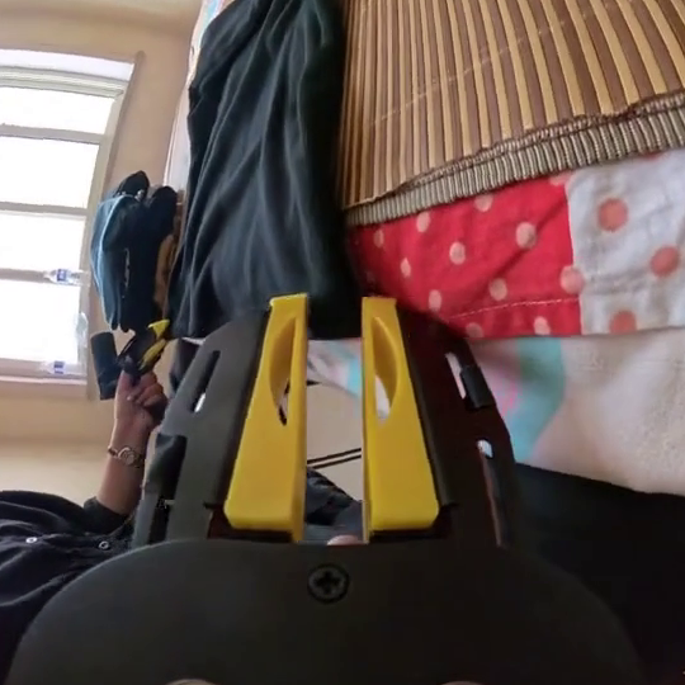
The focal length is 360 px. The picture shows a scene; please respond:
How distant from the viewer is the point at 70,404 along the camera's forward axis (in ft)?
6.314

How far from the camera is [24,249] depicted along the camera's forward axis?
171.3cm

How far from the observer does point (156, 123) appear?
190.6cm

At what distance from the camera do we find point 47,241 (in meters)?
1.798

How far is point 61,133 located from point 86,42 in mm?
689

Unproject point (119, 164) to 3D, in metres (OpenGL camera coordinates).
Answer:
(-1.448, 1.131, -1.851)

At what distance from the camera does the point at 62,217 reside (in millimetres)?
1830

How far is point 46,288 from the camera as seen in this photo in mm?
1823

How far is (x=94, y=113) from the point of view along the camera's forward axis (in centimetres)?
183.9

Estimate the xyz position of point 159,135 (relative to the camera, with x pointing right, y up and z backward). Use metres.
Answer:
(-1.228, 1.366, -1.932)

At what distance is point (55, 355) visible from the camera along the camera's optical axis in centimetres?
189.8

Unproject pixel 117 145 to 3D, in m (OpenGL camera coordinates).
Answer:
(-1.475, 1.261, -1.815)

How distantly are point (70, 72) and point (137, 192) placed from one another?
191.4 centimetres

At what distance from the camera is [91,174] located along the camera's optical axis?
1.903 m

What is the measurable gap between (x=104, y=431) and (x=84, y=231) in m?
1.349
